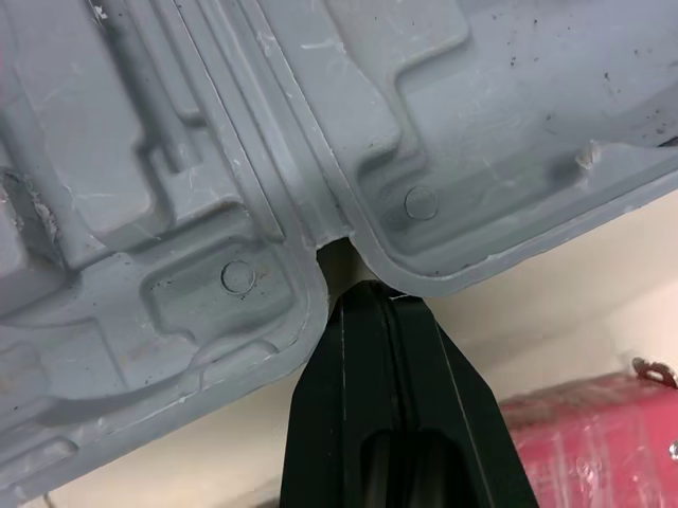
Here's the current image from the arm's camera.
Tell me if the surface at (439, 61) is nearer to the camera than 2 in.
nope
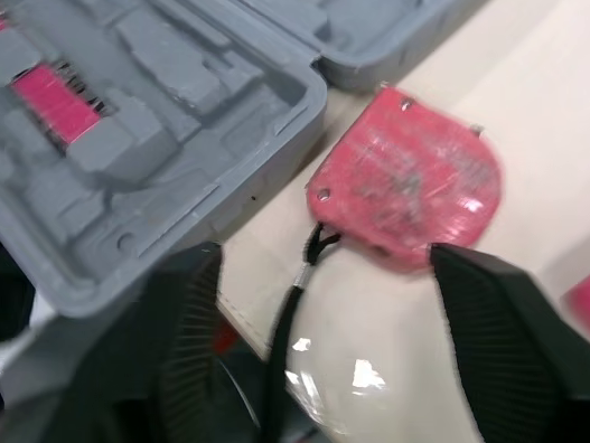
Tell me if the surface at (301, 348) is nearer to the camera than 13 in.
yep
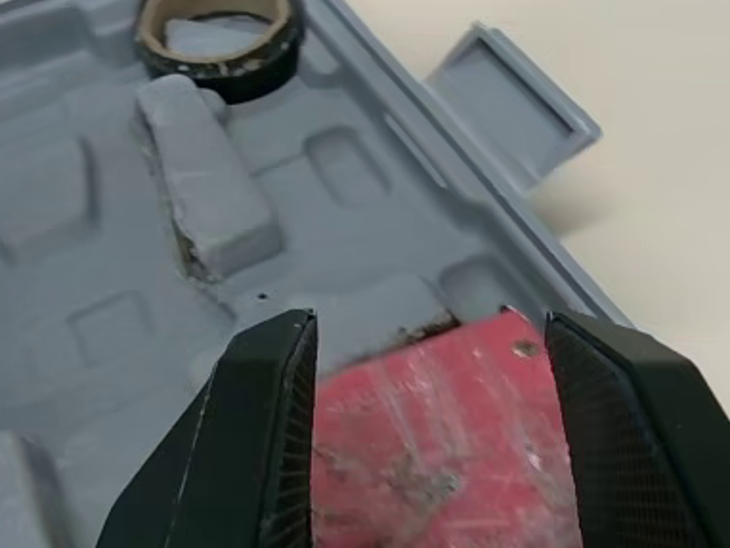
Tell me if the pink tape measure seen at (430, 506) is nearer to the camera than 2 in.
nope
